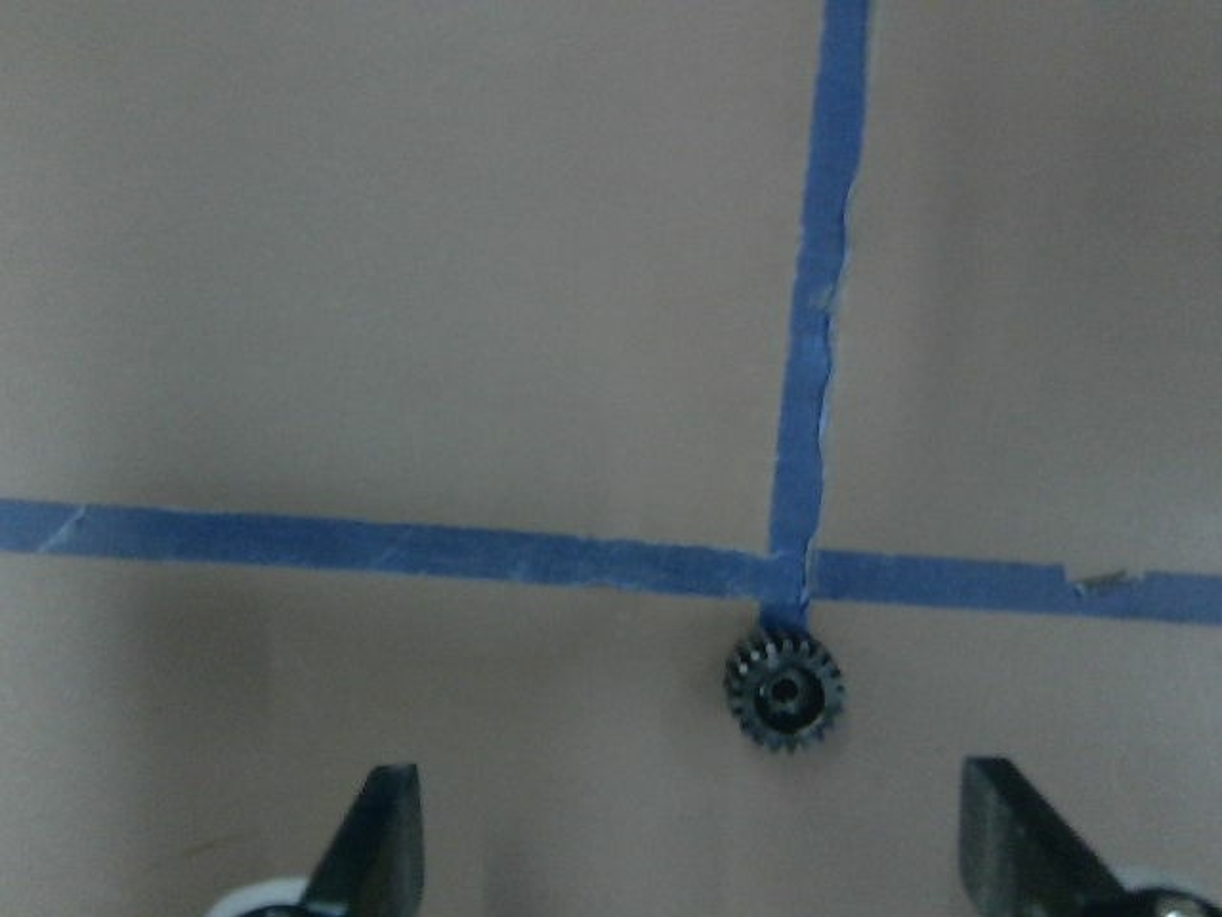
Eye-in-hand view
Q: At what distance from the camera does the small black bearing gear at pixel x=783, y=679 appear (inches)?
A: 6.8
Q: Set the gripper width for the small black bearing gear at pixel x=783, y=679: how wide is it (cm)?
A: 2.4
